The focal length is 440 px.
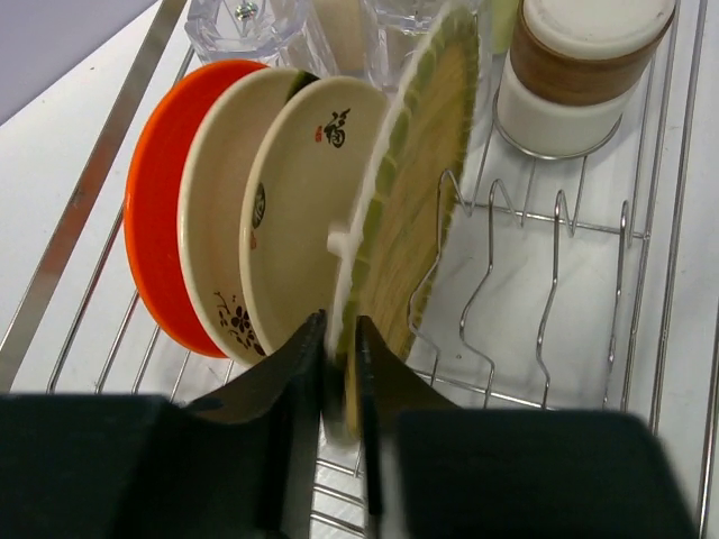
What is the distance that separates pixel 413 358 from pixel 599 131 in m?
0.170

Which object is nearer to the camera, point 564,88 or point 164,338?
point 564,88

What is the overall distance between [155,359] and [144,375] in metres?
0.013

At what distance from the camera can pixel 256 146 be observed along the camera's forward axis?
0.189m

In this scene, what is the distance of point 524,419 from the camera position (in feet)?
0.112

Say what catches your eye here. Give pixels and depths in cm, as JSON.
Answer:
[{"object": "yellow woven-pattern plate", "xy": [410, 208], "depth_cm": 18.4}, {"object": "orange plate", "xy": [151, 219], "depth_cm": 17.4}, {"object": "zigzag dividers", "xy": [554, 264], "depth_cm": 27.1}]

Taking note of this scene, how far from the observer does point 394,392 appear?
84 millimetres

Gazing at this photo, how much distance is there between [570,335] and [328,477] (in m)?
0.170

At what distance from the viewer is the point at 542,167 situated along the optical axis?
0.966 ft

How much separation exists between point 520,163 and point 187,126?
0.709ft

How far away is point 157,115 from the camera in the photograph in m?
0.171

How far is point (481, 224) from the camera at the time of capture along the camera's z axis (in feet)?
0.957

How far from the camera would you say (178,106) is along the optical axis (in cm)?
17.7

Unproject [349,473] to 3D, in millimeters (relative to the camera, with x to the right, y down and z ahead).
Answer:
(-5, 121, 262)

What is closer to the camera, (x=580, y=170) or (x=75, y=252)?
(x=580, y=170)

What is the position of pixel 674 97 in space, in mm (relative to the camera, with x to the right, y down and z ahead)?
(217, -120, 298)

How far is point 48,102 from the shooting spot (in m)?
0.389

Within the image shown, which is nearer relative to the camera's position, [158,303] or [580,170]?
[158,303]
